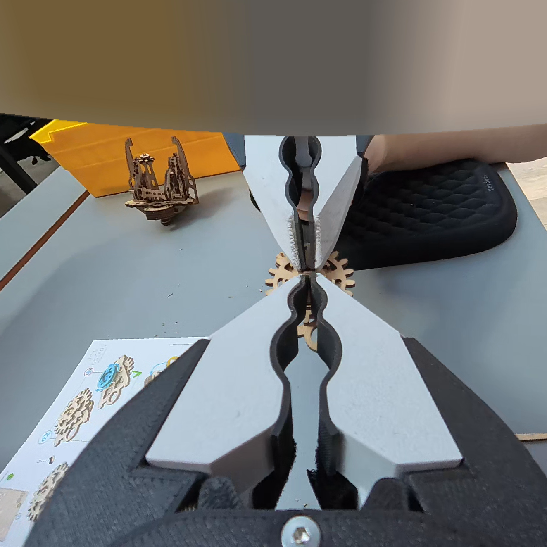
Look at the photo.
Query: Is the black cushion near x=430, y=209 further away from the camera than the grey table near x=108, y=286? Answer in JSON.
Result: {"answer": false}
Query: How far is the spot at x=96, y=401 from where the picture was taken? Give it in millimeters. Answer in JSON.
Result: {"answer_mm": 263}
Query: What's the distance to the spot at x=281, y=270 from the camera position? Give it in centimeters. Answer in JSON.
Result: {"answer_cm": 16}
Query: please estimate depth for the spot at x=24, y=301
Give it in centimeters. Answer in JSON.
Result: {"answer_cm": 41}
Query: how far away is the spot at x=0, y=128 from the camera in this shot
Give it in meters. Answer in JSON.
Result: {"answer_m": 2.23}
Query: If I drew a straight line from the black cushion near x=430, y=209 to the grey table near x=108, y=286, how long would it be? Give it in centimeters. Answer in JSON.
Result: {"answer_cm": 33}
